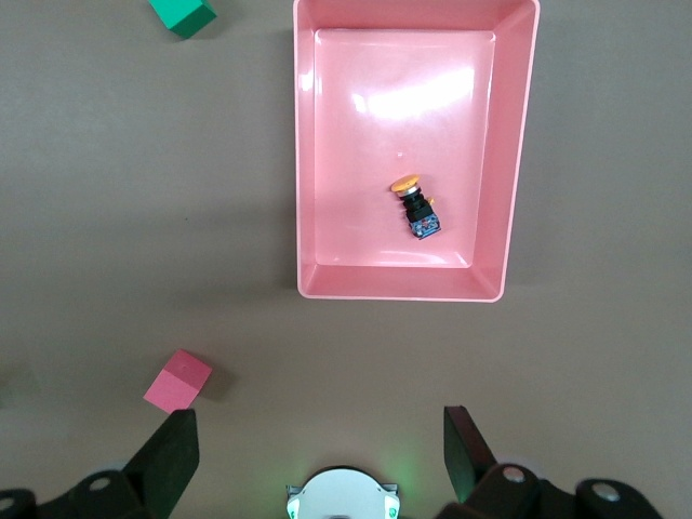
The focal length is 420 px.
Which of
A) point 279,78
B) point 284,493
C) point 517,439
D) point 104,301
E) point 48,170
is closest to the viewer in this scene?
point 279,78

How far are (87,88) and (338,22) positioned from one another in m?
0.33

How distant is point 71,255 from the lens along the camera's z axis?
0.59 m

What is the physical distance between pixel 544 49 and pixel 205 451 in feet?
2.51

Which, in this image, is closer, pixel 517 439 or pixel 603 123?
pixel 603 123

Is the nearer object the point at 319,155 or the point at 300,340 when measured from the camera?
the point at 319,155

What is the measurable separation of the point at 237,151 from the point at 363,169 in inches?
6.56

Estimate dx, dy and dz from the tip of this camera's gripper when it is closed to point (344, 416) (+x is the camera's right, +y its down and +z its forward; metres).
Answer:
(0.004, 0.186, 0.496)

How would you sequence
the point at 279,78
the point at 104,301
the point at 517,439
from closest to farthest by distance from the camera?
the point at 279,78, the point at 104,301, the point at 517,439

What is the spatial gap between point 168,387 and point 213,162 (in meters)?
0.32

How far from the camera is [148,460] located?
0.12m

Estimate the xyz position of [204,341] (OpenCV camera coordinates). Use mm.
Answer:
(-216, 120, 627)

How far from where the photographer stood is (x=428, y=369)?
2.070ft

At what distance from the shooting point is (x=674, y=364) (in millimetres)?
617

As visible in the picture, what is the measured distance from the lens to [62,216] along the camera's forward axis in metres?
0.58

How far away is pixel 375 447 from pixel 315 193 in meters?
0.42

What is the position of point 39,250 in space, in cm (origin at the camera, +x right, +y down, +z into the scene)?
(-44.2, -1.6, 59.2)

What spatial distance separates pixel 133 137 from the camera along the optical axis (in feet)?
1.78

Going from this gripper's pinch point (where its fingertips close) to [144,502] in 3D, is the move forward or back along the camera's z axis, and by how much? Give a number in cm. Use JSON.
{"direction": "back", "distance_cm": 5.5}

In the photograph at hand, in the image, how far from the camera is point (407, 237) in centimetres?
57.3

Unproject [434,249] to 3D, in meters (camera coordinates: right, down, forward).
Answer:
(0.118, -0.016, 0.576)

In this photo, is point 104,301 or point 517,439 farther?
point 517,439

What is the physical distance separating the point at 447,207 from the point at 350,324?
216 mm

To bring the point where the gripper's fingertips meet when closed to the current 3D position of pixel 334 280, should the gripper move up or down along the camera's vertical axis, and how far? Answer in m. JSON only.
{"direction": "up", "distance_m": 0.035}

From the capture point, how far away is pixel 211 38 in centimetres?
50.6

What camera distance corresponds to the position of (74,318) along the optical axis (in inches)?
24.52

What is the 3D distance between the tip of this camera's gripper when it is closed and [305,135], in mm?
358
